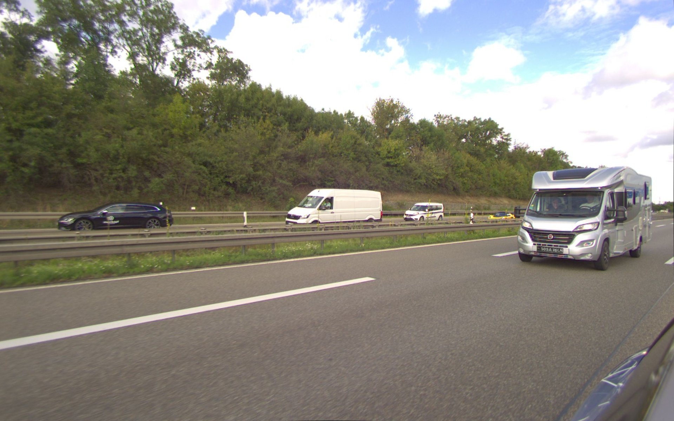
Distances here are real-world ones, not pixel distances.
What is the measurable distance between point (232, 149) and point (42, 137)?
42.9 feet

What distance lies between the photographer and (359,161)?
4041cm

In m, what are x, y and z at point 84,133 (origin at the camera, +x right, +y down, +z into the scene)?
(-15.04, -4.29, 21.16)

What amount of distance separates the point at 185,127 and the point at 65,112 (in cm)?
827

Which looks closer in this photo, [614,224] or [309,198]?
[614,224]

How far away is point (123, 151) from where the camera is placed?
2285cm

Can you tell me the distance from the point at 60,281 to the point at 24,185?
60.0 ft

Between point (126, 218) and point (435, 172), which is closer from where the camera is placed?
point (126, 218)

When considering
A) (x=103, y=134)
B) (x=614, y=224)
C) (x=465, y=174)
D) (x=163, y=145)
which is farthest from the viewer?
(x=465, y=174)

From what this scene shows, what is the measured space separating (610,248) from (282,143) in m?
27.4

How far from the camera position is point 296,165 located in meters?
34.1

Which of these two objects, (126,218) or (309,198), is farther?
(309,198)

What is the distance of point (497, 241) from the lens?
51.4ft

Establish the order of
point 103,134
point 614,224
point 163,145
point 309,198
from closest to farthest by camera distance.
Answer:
point 614,224
point 309,198
point 103,134
point 163,145

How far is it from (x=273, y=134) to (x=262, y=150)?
6.97 m

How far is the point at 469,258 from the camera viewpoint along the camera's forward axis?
33.7 feet

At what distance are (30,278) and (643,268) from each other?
1402cm

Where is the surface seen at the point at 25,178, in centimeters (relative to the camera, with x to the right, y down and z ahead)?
(-1726, -154, 1956)

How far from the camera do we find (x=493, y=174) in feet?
207

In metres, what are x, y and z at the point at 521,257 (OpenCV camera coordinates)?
(5.74, 1.50, 10.58)

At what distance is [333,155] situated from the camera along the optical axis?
3746cm

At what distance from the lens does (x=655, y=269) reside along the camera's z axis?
27.8 feet

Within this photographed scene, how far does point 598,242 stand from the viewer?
8607 mm
